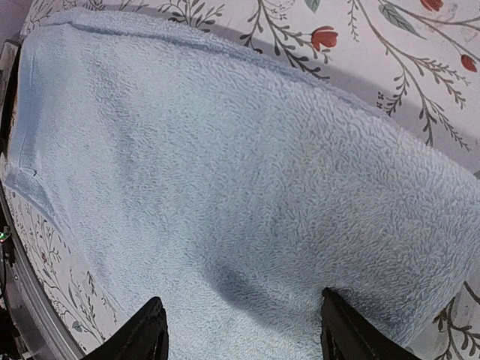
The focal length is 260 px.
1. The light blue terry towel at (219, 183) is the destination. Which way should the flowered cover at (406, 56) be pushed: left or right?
left
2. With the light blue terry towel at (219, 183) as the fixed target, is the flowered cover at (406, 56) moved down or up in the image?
down
